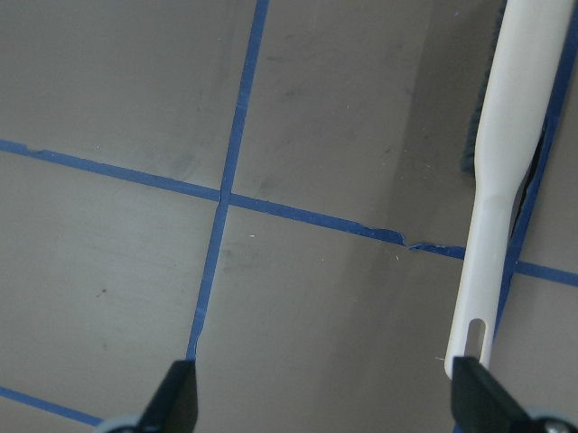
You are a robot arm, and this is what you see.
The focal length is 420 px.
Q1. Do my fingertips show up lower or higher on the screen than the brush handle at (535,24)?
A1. lower

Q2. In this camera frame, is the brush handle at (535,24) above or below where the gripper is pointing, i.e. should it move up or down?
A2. up

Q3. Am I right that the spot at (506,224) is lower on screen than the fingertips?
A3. no

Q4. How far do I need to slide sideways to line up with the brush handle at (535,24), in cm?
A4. 14.2cm to the right

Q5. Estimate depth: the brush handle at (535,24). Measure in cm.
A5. roughly 26.2cm

